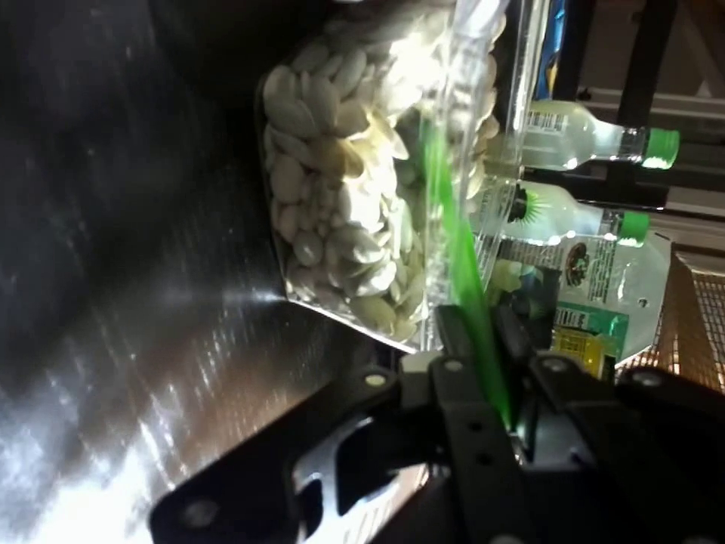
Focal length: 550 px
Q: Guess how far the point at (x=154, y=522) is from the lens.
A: 3.2 inches
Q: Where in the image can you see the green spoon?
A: (x=460, y=235)
